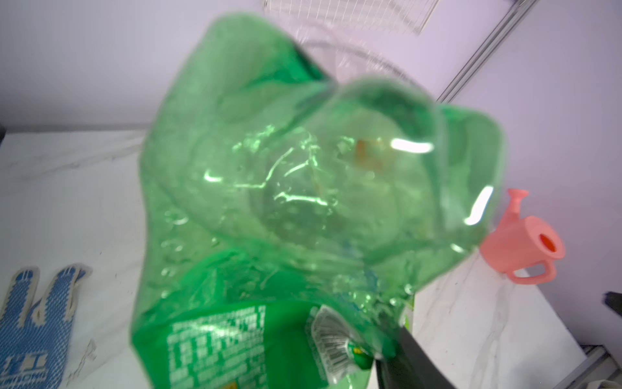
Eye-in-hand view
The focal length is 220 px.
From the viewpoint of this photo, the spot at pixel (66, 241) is 0.365 metres away.
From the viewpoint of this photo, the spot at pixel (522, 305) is 0.522 metres away.
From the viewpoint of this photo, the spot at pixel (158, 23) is 0.393 metres away.
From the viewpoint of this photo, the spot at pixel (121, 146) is 0.476 metres away.
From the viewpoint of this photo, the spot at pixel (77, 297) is 0.332 metres away.
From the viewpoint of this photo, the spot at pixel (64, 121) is 0.477 metres away.
